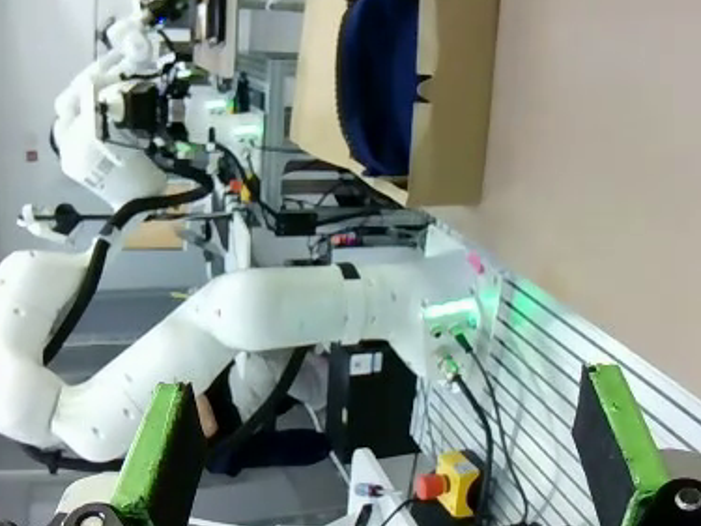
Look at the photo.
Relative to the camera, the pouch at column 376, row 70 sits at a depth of two feet.
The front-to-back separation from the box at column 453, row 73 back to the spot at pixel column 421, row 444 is two feet.
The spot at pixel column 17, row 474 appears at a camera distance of twelve feet.
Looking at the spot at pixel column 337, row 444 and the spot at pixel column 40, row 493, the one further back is the spot at pixel column 40, row 493.
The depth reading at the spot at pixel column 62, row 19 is sixteen feet.
